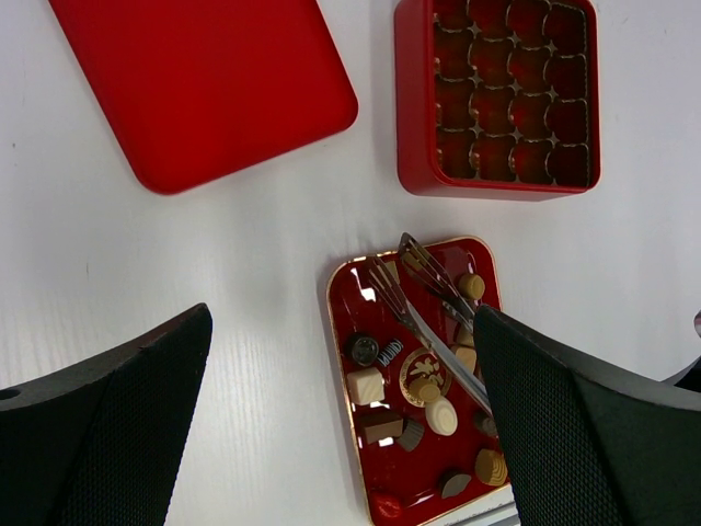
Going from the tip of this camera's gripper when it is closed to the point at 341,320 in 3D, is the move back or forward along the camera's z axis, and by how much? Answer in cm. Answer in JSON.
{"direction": "forward", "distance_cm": 20.9}

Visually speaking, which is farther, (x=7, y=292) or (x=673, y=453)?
(x=7, y=292)

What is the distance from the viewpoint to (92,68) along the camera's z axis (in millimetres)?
297

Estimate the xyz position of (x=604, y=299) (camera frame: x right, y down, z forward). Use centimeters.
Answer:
(28.0, 3.8, 47.2)

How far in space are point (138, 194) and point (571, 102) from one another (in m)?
0.383

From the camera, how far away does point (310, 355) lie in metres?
0.352

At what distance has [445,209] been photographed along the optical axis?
15.77 inches

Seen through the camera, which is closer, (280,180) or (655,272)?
(280,180)

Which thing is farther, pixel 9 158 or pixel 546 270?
pixel 546 270

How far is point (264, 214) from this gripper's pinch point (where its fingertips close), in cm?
21.1

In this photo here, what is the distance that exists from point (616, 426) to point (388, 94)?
0.359 metres

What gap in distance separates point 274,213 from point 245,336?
0.100 metres

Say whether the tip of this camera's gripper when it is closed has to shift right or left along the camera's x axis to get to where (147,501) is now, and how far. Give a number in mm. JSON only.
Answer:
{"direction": "left", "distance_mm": 46}

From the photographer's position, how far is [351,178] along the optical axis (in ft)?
1.207

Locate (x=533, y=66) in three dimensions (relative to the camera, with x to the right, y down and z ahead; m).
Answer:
(0.166, -0.181, 0.387)

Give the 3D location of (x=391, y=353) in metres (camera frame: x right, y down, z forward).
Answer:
(0.034, 0.075, 0.369)

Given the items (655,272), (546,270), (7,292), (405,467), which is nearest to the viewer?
(7,292)

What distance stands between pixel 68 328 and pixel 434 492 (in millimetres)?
326

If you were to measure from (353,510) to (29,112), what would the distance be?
0.386 metres

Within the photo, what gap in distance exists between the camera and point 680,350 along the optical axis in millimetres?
517

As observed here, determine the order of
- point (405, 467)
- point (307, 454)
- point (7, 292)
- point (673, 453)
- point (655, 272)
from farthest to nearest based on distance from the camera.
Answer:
1. point (655, 272)
2. point (405, 467)
3. point (307, 454)
4. point (7, 292)
5. point (673, 453)

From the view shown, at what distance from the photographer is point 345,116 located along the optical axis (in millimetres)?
363

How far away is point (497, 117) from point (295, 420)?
30.7 cm

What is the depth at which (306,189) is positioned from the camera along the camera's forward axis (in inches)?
13.93

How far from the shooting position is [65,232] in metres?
0.291

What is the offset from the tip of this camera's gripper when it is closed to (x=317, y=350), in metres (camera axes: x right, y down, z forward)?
(-0.025, 0.051, 0.204)

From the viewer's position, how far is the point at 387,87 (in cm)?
38.2
